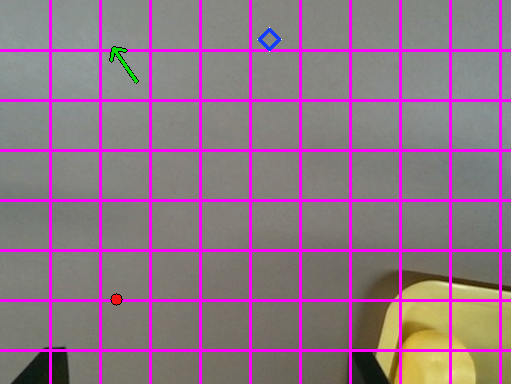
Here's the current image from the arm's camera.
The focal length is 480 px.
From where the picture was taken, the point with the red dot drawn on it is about 43 centimeters away.
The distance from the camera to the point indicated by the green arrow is 38 centimeters.
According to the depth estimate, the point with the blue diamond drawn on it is 38 centimeters from the camera.
